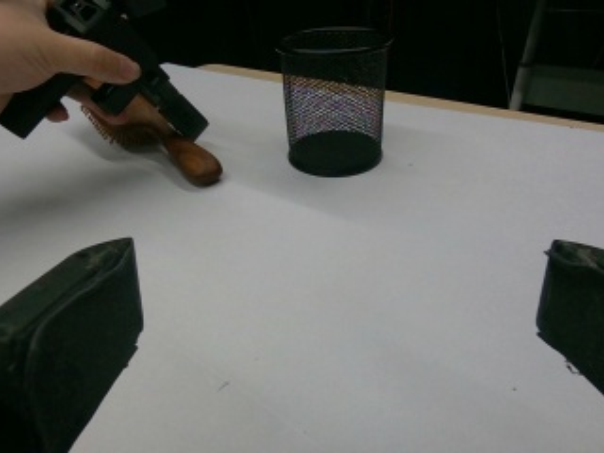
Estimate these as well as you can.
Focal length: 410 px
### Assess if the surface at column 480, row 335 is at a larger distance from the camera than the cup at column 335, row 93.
nope

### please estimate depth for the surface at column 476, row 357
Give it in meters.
about 0.188 meters

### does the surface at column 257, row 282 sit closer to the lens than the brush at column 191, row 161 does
yep

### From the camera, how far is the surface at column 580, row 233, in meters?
about 0.257 meters

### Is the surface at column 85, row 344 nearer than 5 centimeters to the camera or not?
nope

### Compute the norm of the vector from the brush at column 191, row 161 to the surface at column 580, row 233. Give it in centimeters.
about 28.1 centimeters

